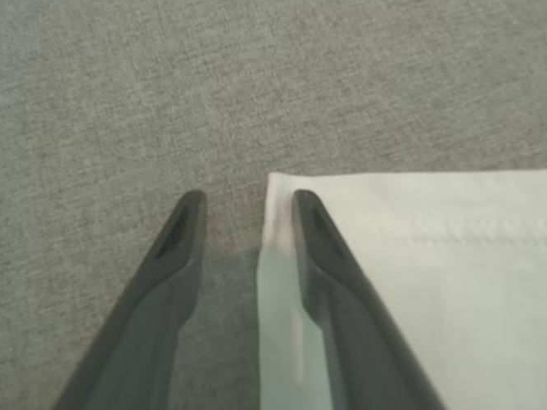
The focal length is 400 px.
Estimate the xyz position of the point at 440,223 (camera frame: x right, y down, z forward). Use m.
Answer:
(0.044, 0.005, 0.111)

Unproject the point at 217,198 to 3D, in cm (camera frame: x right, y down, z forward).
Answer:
(-1.5, -0.2, 10.6)

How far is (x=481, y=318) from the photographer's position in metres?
0.104

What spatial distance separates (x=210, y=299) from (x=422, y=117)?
3.00 inches

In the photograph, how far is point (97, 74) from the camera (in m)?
0.115

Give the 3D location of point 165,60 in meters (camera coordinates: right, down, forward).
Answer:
(-0.033, -0.044, 0.118)

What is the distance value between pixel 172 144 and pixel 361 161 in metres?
0.052

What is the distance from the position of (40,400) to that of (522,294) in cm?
12.1

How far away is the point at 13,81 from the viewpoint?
11.4 cm

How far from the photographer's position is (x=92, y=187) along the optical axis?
105 mm

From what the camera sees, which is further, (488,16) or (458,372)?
(488,16)

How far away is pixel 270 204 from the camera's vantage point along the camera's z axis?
10.5 cm

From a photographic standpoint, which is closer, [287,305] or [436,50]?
[287,305]

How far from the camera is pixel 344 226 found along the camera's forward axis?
0.109 m

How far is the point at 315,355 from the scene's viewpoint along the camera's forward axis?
9.7 cm

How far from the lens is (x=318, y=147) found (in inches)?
4.35

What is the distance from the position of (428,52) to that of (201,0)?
7.3 centimetres

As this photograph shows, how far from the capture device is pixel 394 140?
11.2cm

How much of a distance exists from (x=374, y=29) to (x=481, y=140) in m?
0.046

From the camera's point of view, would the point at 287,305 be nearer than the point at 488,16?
Yes

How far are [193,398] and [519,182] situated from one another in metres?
0.102
